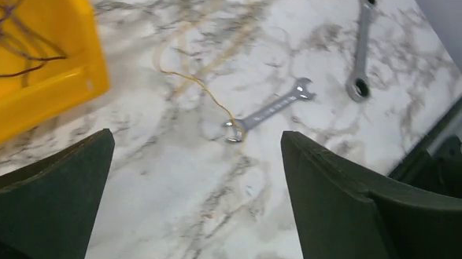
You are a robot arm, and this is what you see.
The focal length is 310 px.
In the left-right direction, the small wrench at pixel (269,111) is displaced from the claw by 3 in right.
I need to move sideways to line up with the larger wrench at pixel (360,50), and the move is 9 in right.
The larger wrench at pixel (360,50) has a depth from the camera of 18 in.
